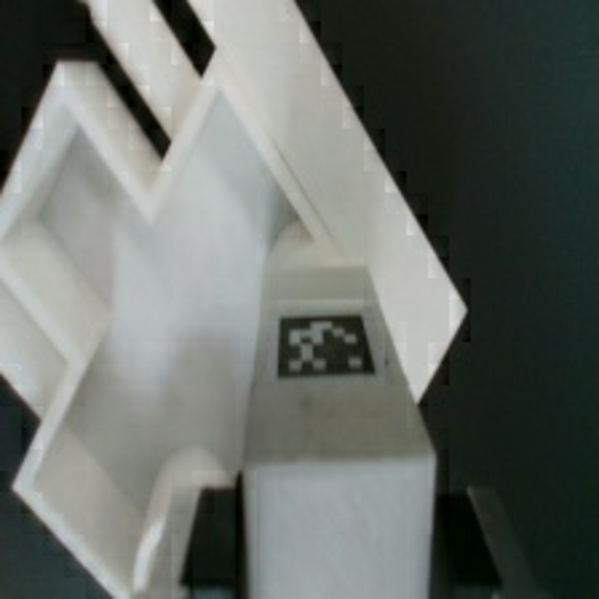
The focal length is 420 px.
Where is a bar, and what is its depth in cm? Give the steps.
Position in the image: (335, 429)
Edge pixels: (250, 423), (421, 423)
Size in the image = 421 − 250 = 171 px
Physical size ≈ 2.9 cm
Distance from the camera = focal length × physical size / size in the image = 420 × 2.9 / 171 = 7.1 cm
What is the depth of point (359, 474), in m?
0.067
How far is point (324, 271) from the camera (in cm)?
12.2
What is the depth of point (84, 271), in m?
0.154
